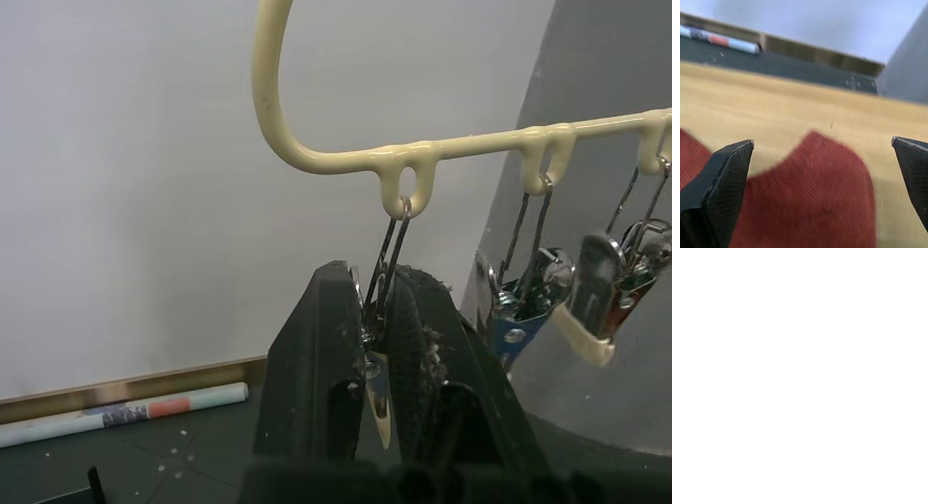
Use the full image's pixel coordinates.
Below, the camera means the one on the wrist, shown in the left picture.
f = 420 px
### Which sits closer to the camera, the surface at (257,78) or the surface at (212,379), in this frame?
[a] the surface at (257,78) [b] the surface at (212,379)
[a]

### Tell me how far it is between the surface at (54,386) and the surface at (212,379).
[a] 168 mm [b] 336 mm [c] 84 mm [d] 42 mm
[b]

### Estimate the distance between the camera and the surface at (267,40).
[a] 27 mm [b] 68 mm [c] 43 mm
[b]

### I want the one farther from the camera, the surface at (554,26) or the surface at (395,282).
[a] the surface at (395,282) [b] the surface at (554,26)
[b]

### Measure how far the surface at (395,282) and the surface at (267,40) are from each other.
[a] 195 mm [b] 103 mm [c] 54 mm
[c]

